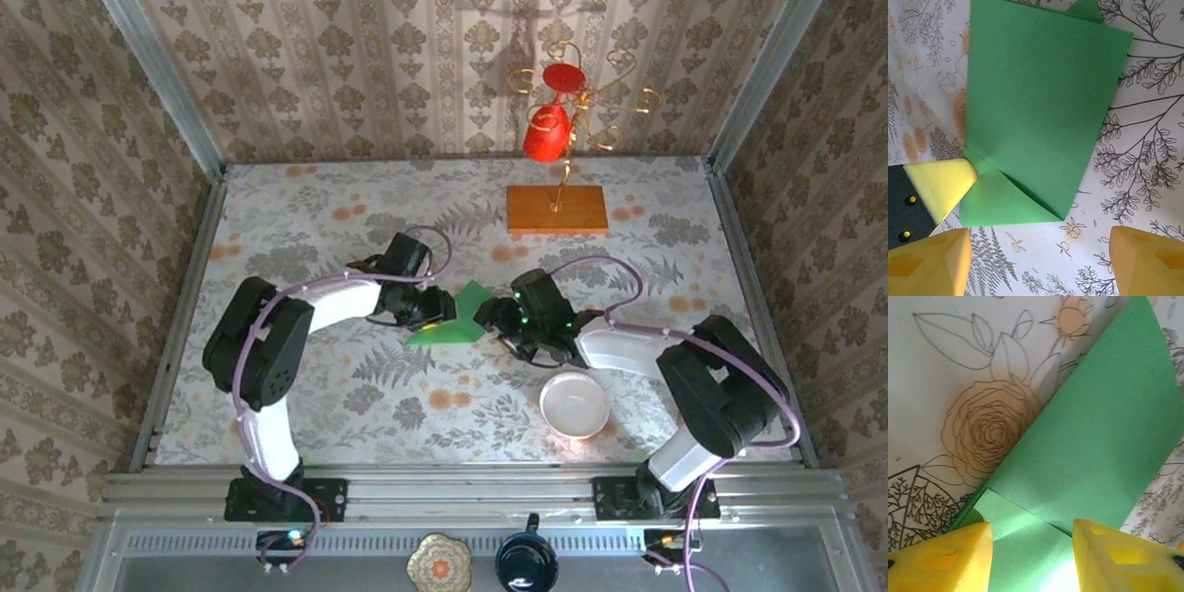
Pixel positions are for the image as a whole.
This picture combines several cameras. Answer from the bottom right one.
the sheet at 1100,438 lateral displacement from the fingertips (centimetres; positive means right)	3
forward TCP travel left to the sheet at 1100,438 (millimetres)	36
